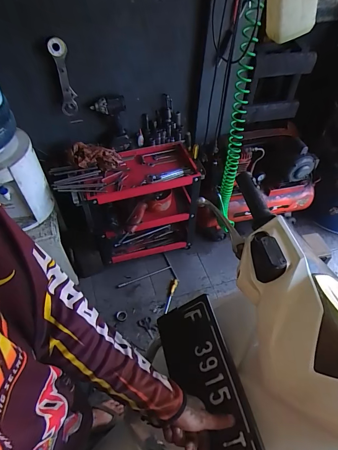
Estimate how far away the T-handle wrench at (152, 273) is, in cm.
158.0
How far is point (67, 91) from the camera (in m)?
1.09
